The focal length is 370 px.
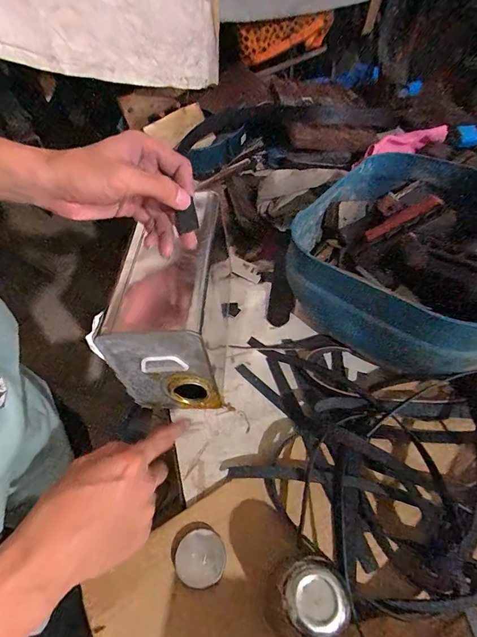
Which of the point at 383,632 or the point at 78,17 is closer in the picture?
the point at 383,632

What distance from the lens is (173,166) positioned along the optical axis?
338 mm

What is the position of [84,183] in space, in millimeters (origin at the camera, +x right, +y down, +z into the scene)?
(-131, -115, 311)

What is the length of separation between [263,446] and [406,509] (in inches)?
6.24

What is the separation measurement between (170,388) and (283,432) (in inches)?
5.69

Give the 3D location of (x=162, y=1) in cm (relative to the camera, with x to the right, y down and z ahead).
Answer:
(-15.0, -62.6, 72.4)

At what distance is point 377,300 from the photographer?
0.494 m

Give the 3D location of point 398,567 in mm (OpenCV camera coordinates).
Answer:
(151, 235, 346)

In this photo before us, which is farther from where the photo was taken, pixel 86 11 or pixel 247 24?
pixel 247 24

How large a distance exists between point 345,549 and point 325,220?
0.424 meters

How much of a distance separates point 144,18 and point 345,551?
3.092 ft

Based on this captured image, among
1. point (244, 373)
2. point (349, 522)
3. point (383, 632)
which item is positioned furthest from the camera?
point (244, 373)

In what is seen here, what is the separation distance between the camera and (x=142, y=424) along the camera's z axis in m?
0.466

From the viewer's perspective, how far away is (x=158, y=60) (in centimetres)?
77.2

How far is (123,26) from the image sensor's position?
0.711 meters

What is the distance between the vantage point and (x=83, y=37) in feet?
2.161

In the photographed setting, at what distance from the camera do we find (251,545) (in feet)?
1.199

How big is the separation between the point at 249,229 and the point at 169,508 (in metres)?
0.435

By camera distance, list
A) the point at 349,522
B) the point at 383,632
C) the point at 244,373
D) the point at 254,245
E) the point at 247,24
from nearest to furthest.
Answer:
1. the point at 383,632
2. the point at 349,522
3. the point at 244,373
4. the point at 254,245
5. the point at 247,24

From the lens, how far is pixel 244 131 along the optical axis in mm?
841

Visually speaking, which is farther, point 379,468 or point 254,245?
point 254,245

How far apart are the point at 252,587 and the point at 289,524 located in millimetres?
64

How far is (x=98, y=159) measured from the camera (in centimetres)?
31.5
